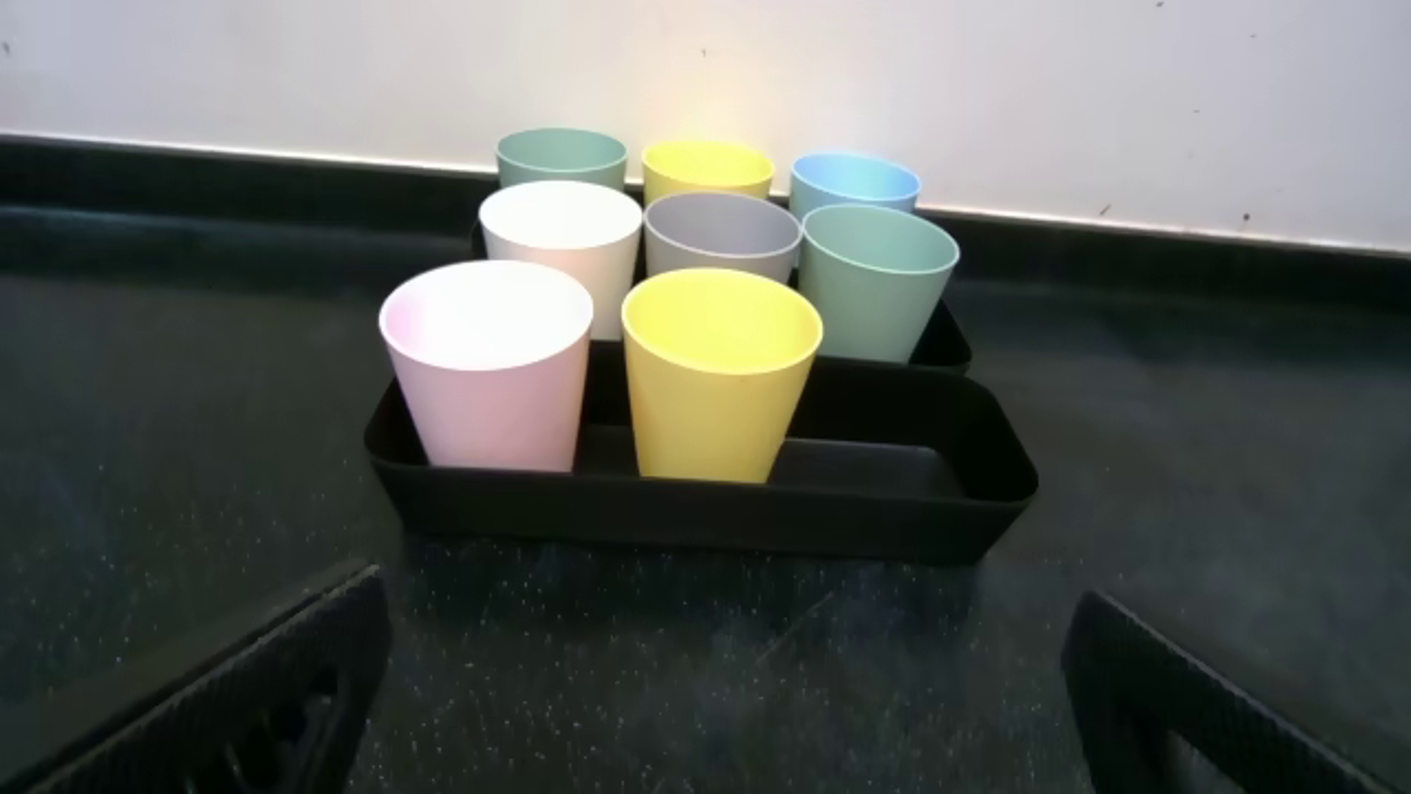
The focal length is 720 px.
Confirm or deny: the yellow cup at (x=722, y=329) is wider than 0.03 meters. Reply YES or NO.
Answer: YES
